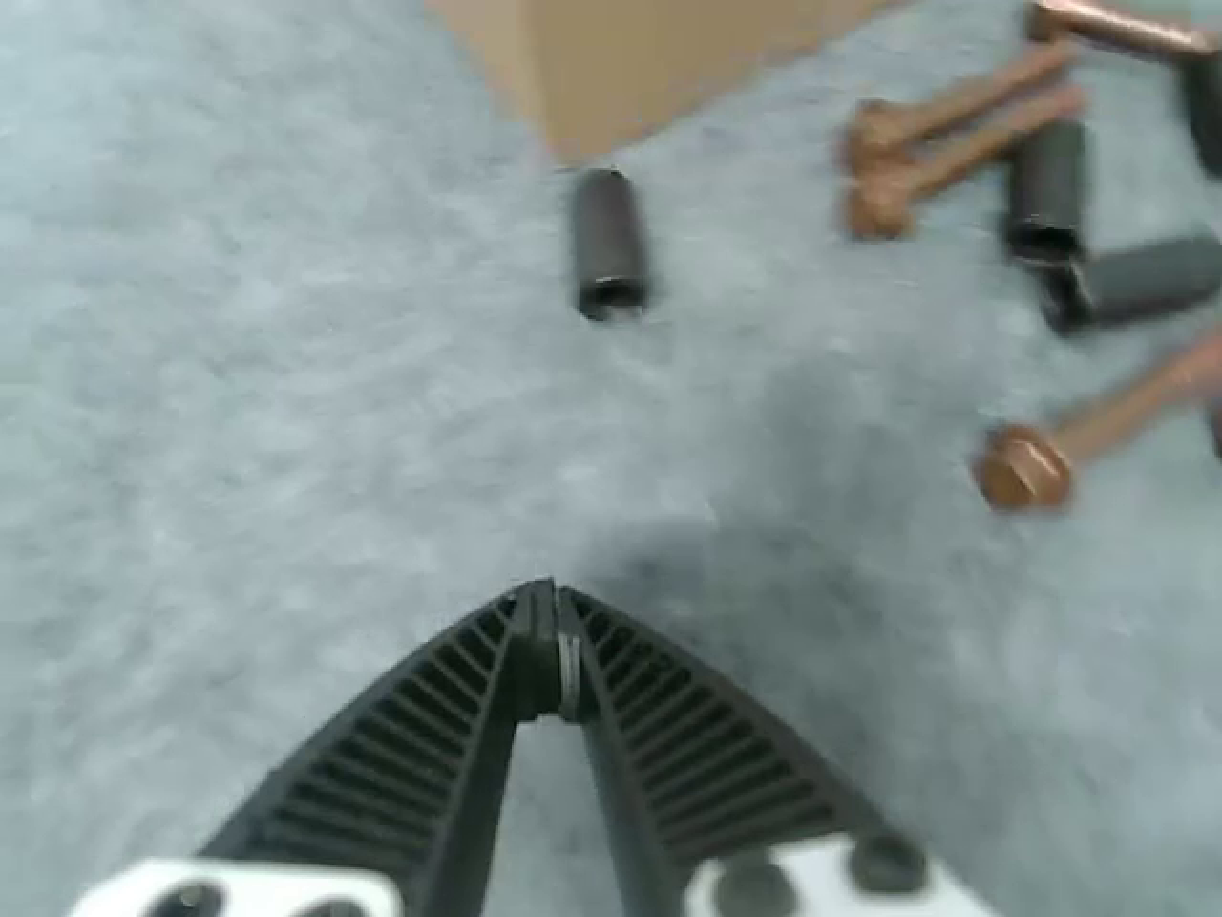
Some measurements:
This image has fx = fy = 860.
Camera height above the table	0.174 m
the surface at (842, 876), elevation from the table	0.091 m
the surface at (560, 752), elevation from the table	0.000 m
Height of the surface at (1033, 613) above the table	0.000 m
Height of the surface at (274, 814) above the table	0.087 m
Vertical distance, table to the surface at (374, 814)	0.084 m
